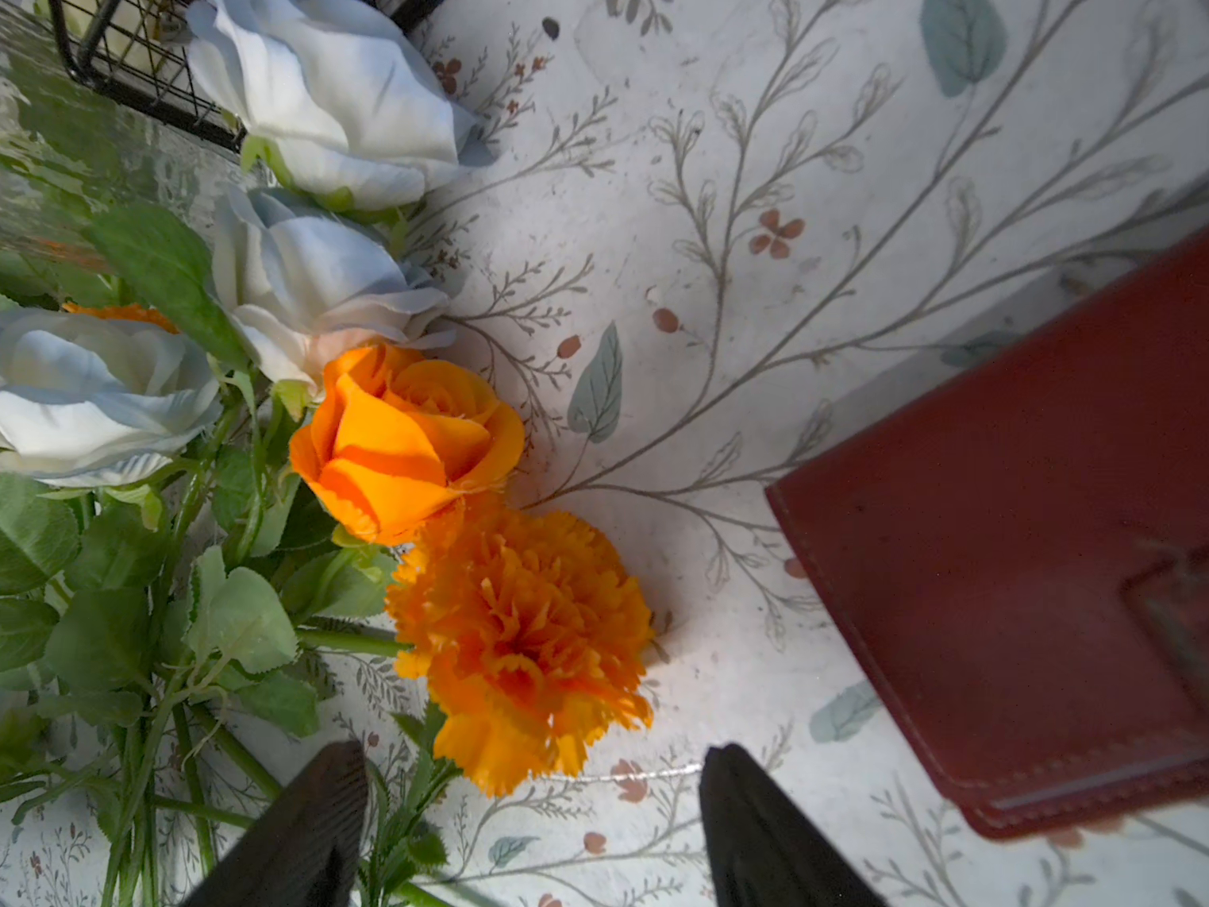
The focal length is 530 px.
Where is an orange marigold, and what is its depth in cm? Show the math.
Position in the image: (523, 636)
Edges: (425, 679), (638, 582)
Size in pixels = sqrt((638 - 425)^2 + (679 - 582)^2) = 234 px
Actual size: about 6.0 cm
Distance = focal length * actual size / size in pixels = 530 * 6.0 / 234 = 13.6 cm
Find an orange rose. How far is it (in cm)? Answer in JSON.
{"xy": [406, 437], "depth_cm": 13.9}
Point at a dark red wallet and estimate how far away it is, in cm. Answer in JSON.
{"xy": [1077, 536], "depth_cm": 9.4}
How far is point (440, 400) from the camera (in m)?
0.160
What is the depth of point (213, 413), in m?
0.190
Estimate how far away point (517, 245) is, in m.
0.176
